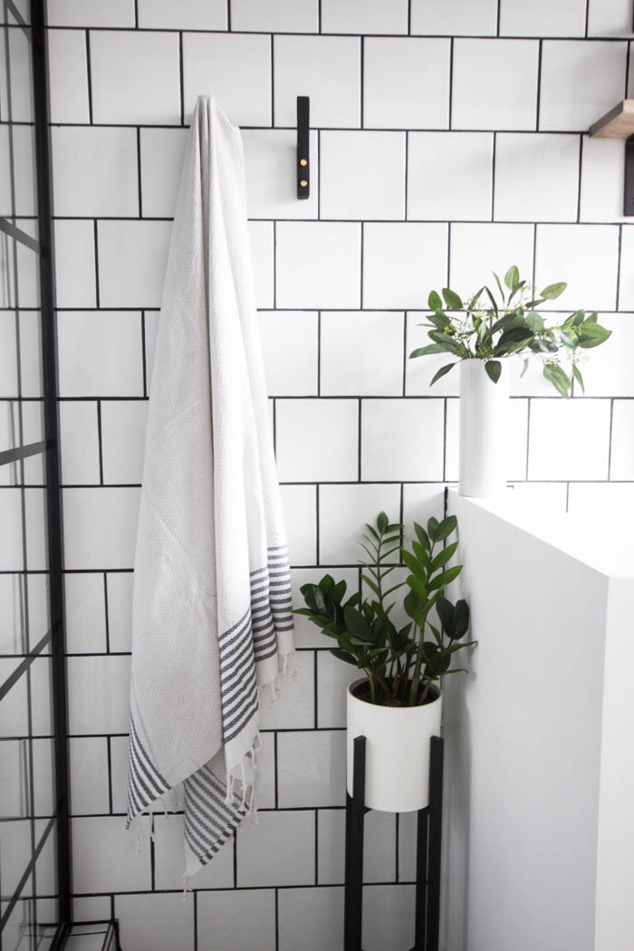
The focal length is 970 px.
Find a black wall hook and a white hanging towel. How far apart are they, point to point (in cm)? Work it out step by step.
Black wall hook: pixel (303, 147), depth ≈ 160.6 cm
White hanging towel: pixel (208, 518), depth ≈ 153.6 cm
Offset across the image ≈ 63.1 cm
Depth offset = 160.6 − 153.6 = 7.0 cm
Straight-line distance = √(offset across the image² + depth offset²) = √(63.1² + 7.0²) = 63.5 cm
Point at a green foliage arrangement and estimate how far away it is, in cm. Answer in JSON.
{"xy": [511, 330], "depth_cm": 151.3}
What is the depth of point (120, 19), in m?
1.587
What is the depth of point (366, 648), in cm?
159.3
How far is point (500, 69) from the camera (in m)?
1.639
